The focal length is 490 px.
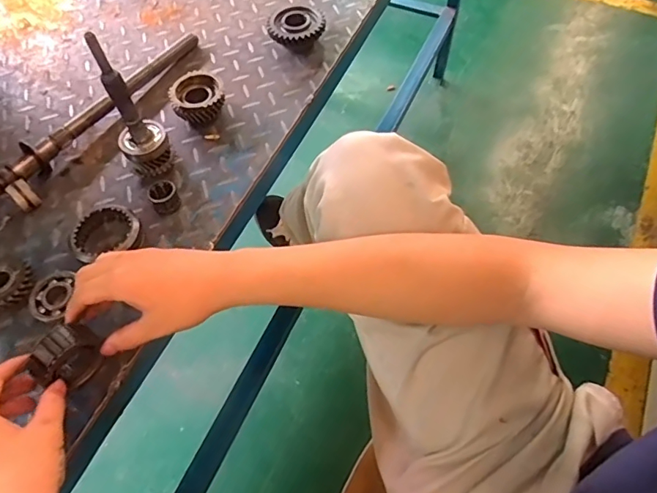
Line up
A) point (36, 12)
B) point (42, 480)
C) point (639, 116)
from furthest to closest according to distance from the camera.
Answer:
point (639, 116) > point (36, 12) > point (42, 480)

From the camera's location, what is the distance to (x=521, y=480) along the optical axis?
449mm

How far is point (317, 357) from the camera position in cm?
112.1

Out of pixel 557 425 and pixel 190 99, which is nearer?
pixel 557 425

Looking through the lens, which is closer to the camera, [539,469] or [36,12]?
[539,469]

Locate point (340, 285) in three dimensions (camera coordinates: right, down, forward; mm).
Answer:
(10, 32, 407)

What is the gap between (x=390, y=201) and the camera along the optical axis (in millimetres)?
456

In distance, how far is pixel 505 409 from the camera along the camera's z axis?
0.452m

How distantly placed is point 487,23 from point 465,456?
151.4 centimetres

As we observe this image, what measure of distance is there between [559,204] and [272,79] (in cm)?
95.9

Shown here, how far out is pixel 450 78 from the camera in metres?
1.581

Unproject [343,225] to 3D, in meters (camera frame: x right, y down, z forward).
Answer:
(0.014, -0.020, 0.473)

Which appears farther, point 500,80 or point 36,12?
point 500,80

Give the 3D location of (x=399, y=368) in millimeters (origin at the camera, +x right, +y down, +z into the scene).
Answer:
(69, 118, 478)

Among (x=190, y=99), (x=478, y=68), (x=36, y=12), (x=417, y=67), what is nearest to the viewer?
(x=190, y=99)

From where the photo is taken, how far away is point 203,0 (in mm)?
738

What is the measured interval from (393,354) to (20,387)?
33.5 centimetres

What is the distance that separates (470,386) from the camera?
0.456m

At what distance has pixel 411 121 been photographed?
5.012 feet

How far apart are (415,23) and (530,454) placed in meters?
1.407

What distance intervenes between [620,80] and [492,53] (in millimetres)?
392

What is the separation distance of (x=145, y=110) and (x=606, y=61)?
1433mm

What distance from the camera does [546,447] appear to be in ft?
1.507
